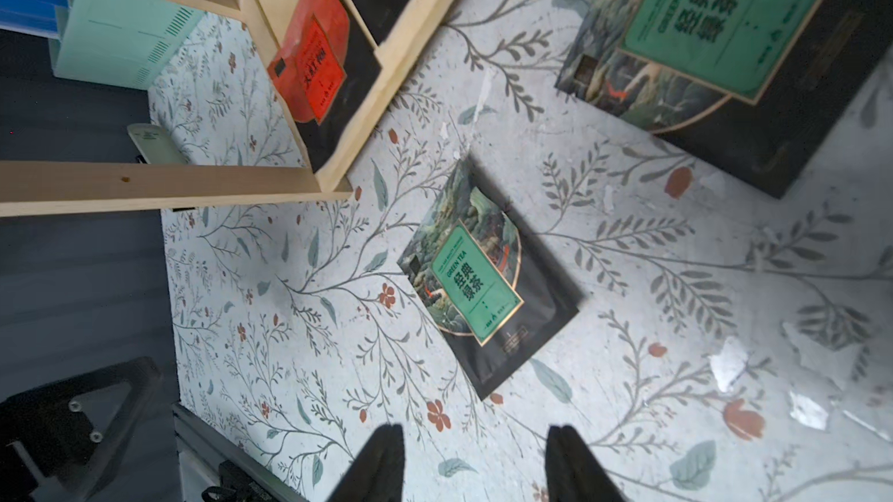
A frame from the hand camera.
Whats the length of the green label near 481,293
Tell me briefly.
Maybe 4.9 centimeters.

